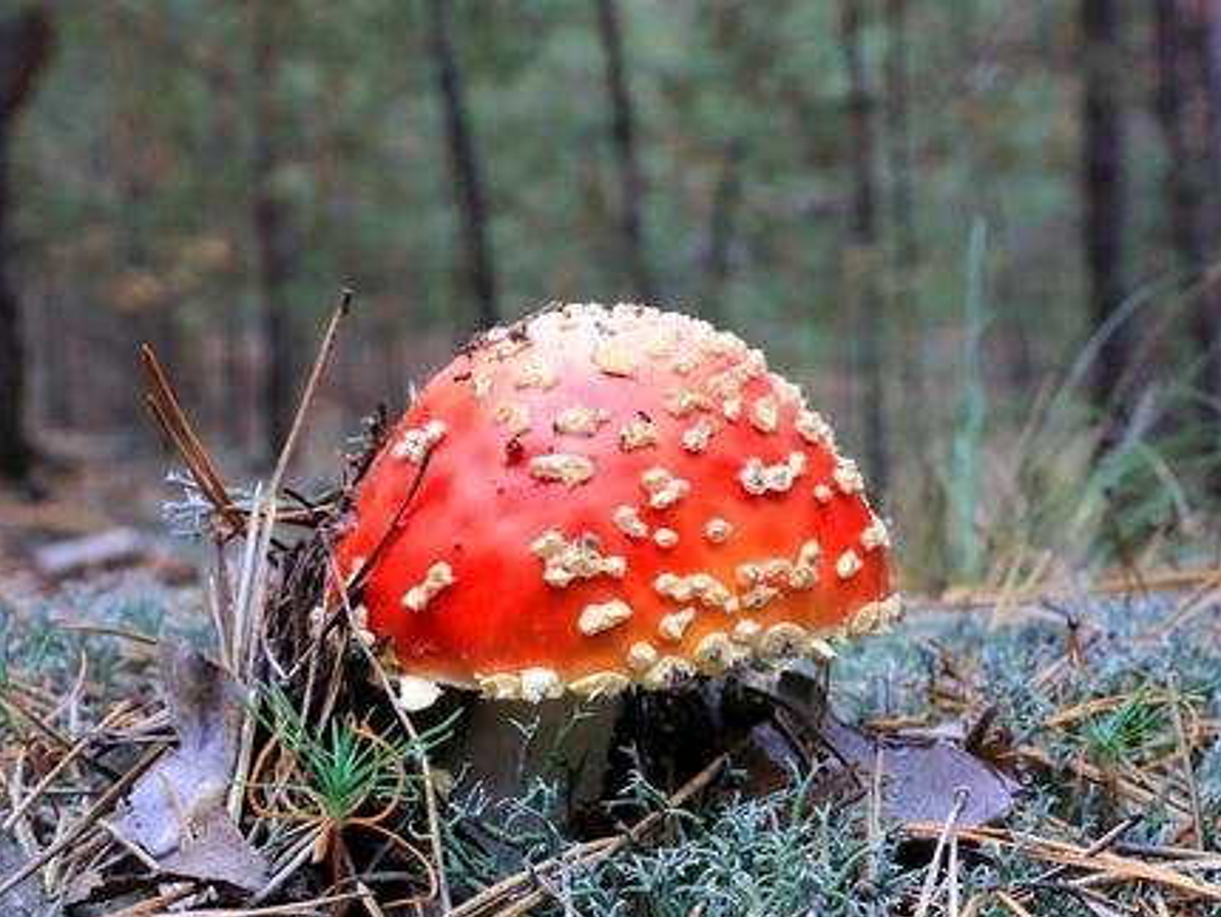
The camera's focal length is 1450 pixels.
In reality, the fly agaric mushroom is 7 centimeters wide.
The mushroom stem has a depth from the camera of 22 centimeters.
